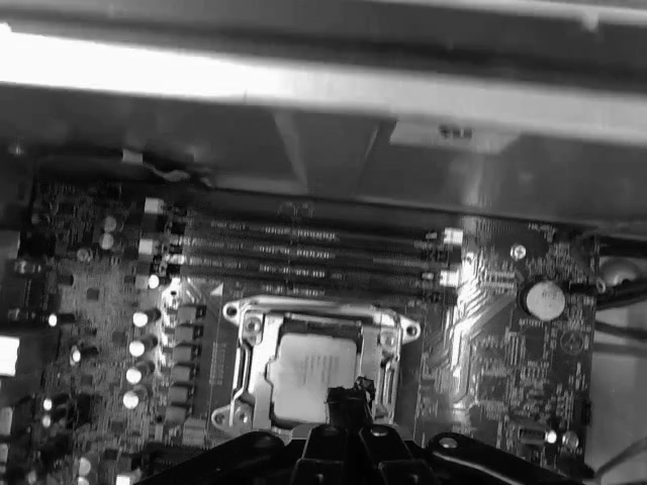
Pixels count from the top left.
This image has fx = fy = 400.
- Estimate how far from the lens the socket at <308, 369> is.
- about 201 millimetres
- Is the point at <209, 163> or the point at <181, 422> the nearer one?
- the point at <209, 163>
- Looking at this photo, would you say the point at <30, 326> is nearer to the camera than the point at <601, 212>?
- nope
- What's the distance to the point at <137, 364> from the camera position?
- about 209 millimetres
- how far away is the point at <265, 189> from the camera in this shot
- about 212 millimetres
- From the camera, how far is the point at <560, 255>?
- about 211 millimetres
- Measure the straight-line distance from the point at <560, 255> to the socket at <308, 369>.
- about 145 millimetres
